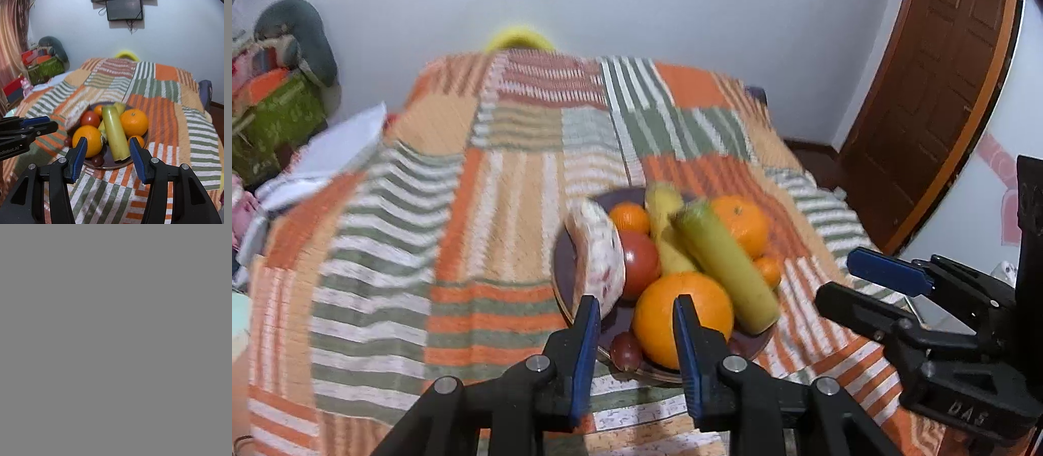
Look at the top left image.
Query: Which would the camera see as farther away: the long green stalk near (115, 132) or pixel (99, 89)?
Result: pixel (99, 89)
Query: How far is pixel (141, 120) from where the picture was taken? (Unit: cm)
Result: 21.1cm
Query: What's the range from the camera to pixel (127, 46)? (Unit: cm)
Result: 109.3cm
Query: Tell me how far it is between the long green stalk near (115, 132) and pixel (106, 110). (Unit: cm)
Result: 4.8cm
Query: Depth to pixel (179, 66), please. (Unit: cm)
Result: 101.9cm
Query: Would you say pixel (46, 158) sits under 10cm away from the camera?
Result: no
